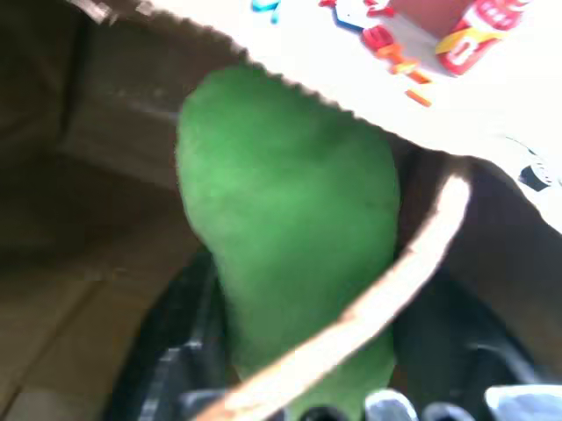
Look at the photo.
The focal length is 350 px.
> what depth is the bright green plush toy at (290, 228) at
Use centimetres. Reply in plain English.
The bright green plush toy at (290, 228) appears at a camera distance of 6.6 centimetres.
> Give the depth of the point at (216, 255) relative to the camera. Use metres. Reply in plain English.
In this image, the depth of the point at (216, 255) is roughly 0.072 metres.
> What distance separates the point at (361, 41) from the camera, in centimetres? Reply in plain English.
Along the camera's viewing axis, the point at (361, 41) is 38.5 centimetres out.
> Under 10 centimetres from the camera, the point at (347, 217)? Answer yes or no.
Yes.
